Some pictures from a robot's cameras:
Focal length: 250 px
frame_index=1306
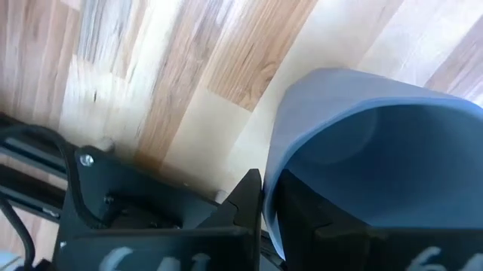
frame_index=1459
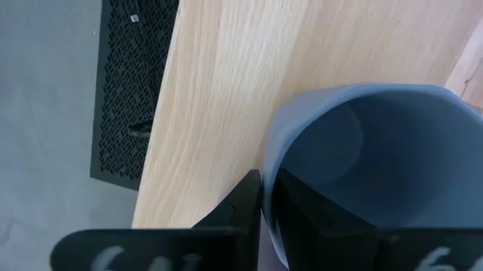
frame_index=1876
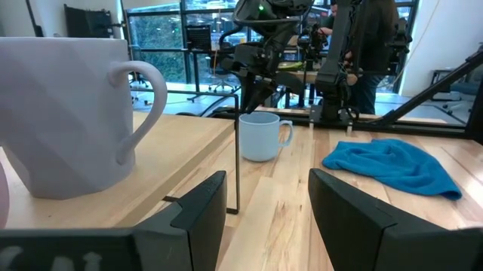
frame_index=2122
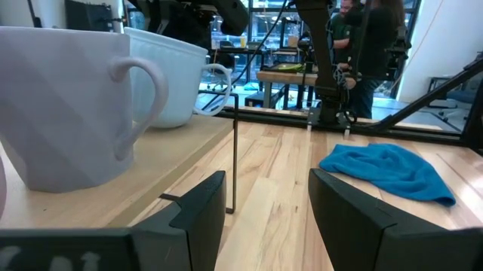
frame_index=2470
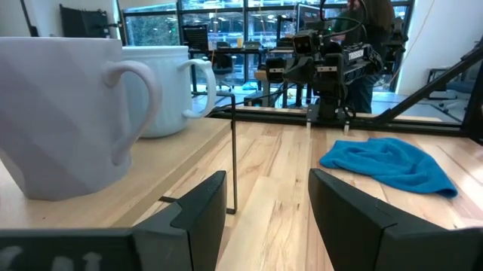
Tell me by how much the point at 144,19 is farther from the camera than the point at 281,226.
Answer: approx. 419.1 centimetres
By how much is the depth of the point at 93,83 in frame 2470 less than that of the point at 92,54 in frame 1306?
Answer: 2.7 centimetres
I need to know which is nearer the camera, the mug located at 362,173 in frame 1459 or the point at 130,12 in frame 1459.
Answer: the mug located at 362,173 in frame 1459
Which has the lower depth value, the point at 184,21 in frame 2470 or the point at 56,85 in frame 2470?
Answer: the point at 56,85 in frame 2470
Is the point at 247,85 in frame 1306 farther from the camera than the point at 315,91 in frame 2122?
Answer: no
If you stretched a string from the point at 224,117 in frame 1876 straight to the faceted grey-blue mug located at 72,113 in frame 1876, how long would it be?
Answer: approx. 67.7 centimetres
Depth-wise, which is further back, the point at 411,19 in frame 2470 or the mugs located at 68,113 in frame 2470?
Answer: the point at 411,19 in frame 2470
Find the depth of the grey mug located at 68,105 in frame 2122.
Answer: approx. 13.8 centimetres
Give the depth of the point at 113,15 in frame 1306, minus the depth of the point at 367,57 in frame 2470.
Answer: -61.6 centimetres
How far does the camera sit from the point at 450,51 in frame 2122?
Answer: approx. 371.6 centimetres
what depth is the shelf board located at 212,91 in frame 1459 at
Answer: approx. 18.7 centimetres
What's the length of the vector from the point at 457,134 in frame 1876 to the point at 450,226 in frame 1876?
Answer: approx. 43.5 centimetres
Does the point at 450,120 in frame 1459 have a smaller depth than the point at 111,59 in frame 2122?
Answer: yes
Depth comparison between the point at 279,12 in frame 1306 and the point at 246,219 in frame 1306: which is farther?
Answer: the point at 279,12 in frame 1306
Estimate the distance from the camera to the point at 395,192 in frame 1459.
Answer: approx. 13.6 centimetres
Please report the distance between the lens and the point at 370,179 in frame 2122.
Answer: approx. 46.0 centimetres
